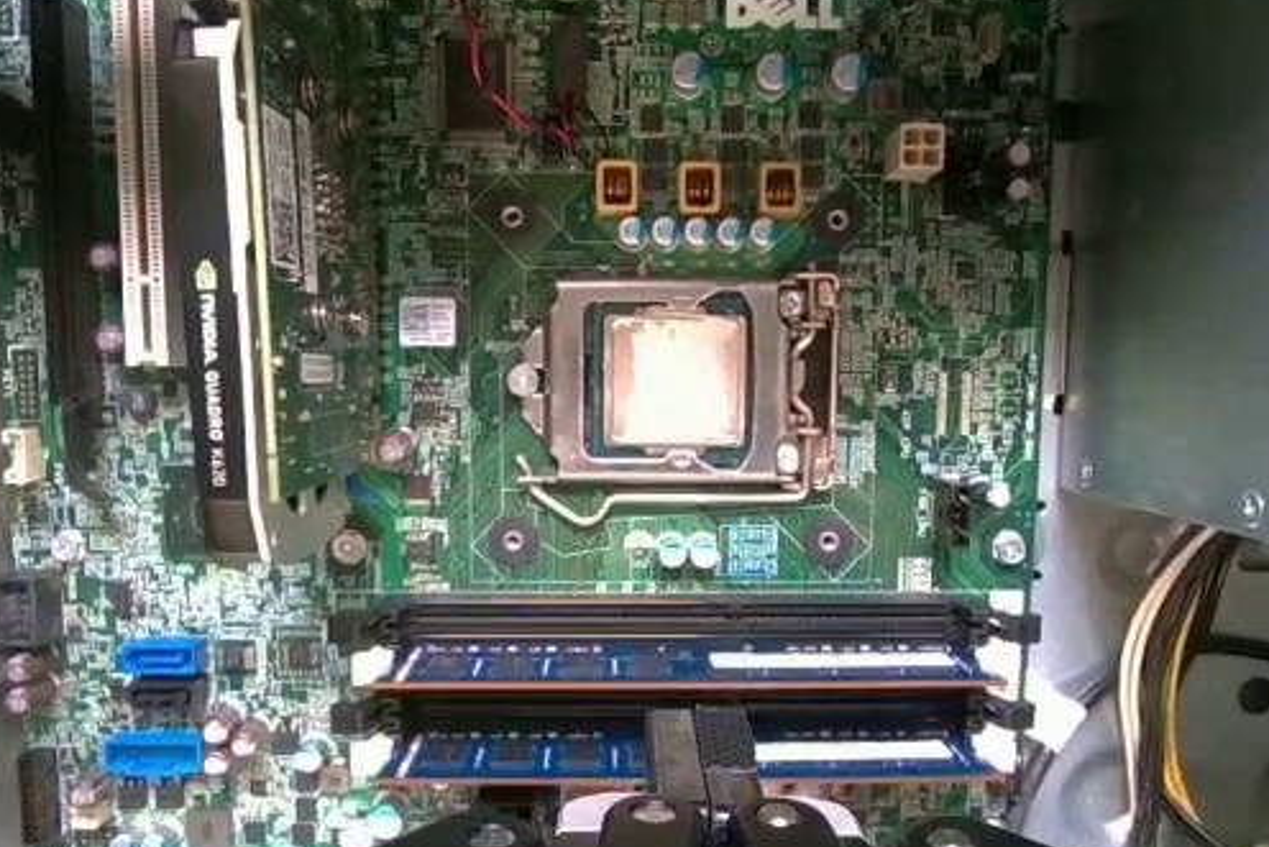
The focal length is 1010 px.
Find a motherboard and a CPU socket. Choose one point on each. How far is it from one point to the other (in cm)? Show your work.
Motherboard: pixel (507, 234), depth ≈ 23.3 cm
CPU socket: pixel (656, 385), depth ≈ 23.2 cm
Offset in the image plane ≈ 4.9 cm
Depth offset = 23.3 − 23.2 = 0.1 cm
Distance = √(offset in the image plane² + depth offset²) = √(4.9² + 0.1²) = 4.9 cm
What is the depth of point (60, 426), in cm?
23.7
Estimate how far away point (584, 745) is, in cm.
22.4
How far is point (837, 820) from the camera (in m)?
0.132
